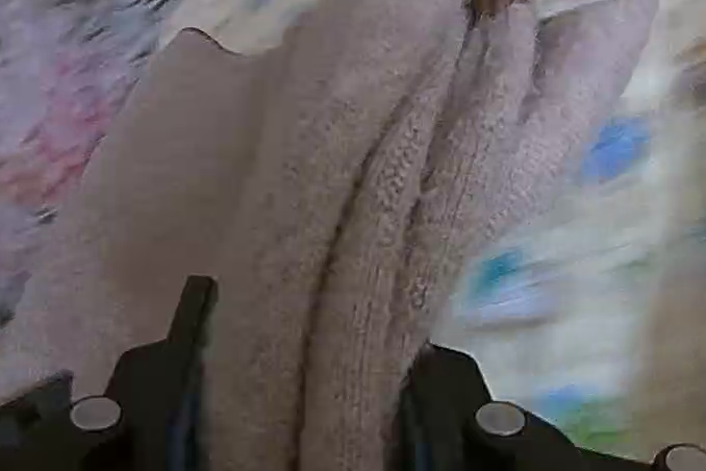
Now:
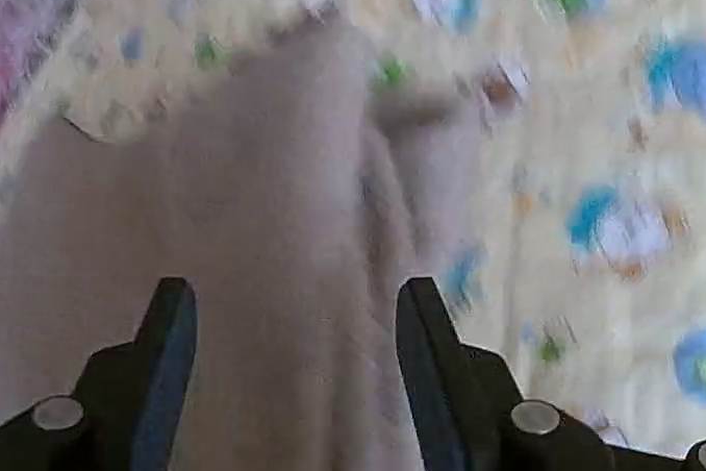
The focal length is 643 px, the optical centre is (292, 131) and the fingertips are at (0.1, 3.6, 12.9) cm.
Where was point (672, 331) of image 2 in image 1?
[543, 385]
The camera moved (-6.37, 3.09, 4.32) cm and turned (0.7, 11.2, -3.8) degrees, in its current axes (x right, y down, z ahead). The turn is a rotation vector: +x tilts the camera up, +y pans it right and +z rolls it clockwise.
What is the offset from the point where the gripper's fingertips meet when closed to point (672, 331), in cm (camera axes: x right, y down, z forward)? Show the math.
In image 1: (543, 385)
Lens distortion: too large to triangulate
Estimated depth ≈ 13.9 cm
Right of the camera ≈ 9.8 cm
Down from the camera ≈ 5.2 cm
From the fingertips = (right, down, depth) − fingertips = (9.8, 5.2, 13.9) − (0.1, 3.6, 12.9) = (9.7, 1.6, 1.0) cm
Would the fingertips close on that exact spot? no
